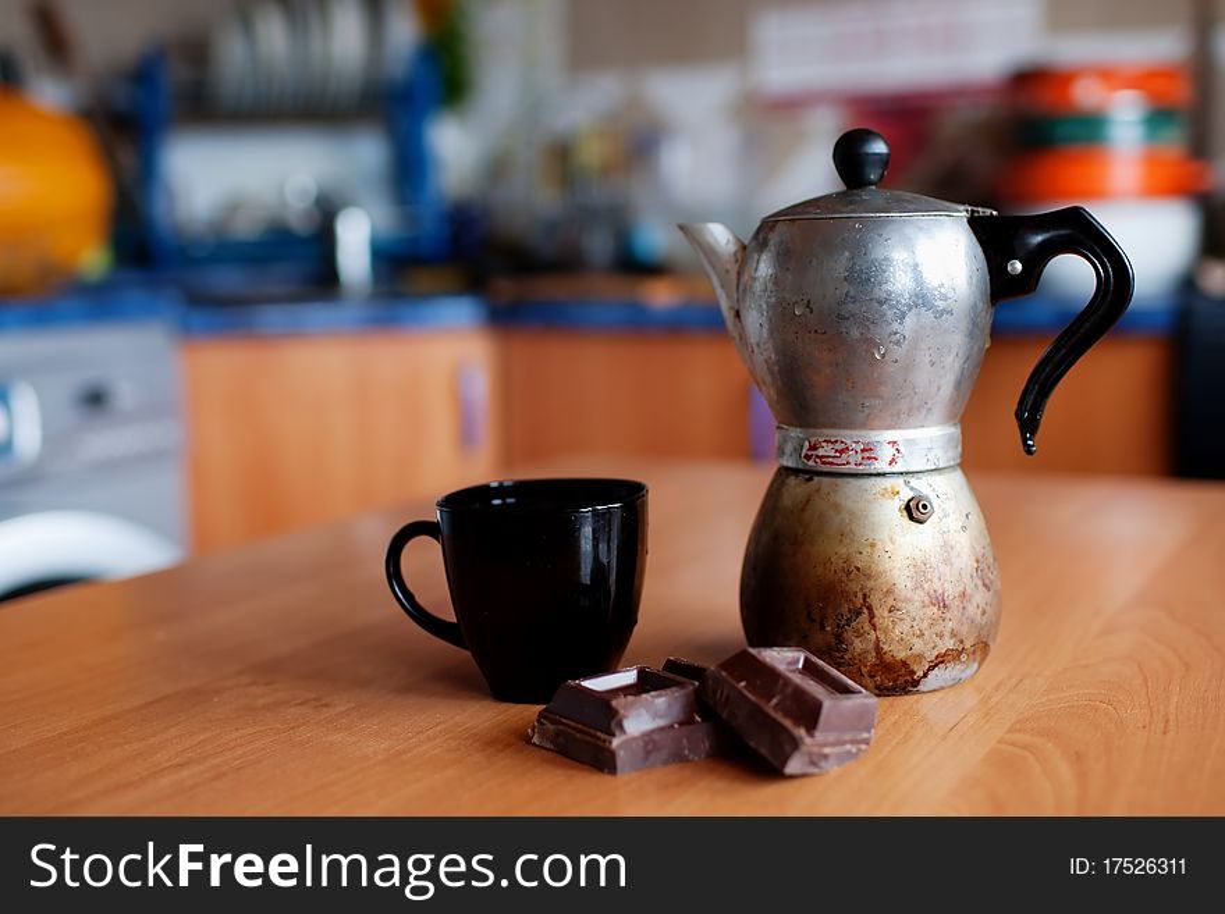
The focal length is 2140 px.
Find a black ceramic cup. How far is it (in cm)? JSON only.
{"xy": [533, 579], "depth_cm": 74.7}
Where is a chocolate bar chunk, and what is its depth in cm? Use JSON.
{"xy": [625, 721], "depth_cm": 68.9}
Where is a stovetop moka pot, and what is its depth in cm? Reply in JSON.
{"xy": [886, 409], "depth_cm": 75.5}
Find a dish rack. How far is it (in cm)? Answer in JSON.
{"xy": [287, 246], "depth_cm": 275.6}
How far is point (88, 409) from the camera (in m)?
1.863
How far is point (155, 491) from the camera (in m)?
1.972
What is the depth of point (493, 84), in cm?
306.8
